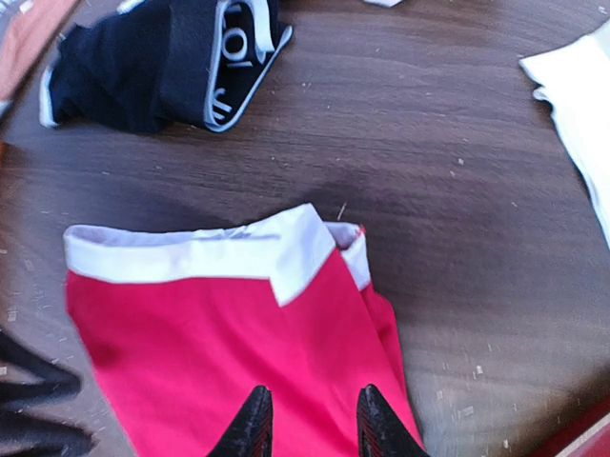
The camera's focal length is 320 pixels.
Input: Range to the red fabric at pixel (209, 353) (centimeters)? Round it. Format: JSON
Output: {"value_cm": 15}
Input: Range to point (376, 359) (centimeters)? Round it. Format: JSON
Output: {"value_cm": 13}
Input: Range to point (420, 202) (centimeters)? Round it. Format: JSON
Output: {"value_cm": 16}
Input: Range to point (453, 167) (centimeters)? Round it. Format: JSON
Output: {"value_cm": 16}
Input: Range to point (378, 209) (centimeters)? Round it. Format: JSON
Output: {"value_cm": 16}
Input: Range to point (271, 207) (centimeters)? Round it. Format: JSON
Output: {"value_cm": 17}
